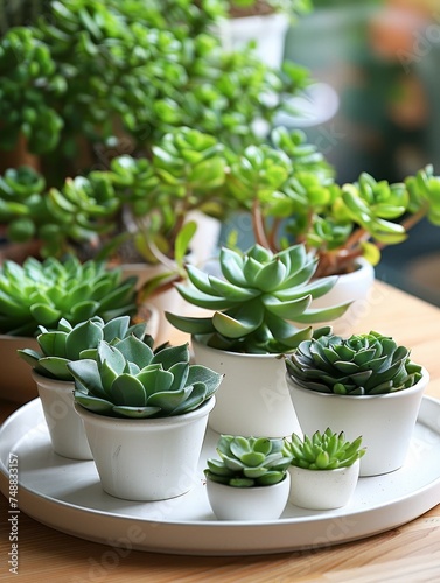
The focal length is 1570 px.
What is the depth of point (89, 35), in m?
1.460
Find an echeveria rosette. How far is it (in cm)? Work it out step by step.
Location: (257, 301)
Endpoints: (166, 315), (346, 303)
Size in pixels = sqrt((346 - 166)^2 + (315 - 303)^2) = 180 px
Actual size ≈ 12.7 cm
Distance from the camera = focal length * actual size / size in pixels = 1570 * 12.7 / 180 = 110.8 cm
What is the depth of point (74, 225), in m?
1.422
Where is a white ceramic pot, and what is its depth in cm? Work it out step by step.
Location: (364, 421)
Endpoints: (293, 405), (412, 432)
Size in pixels = sqrt((412 - 293)^2 + (432 - 405)^2) = 122 px
Actual size ≈ 7.9 cm
Distance from the camera = focal length * actual size / size in pixels = 1570 * 7.9 / 122 = 101.7 cm
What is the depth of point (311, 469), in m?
0.979
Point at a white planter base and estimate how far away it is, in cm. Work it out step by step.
Location: (147, 452)
Endpoints: (93, 455), (201, 450)
Size in pixels = sqrt((201 - 93)^2 + (455 - 450)^2) = 108 px
Actual size ≈ 6.8 cm
Distance from the camera = focal length * actual size / size in pixels = 1570 * 6.8 / 108 = 98.9 cm
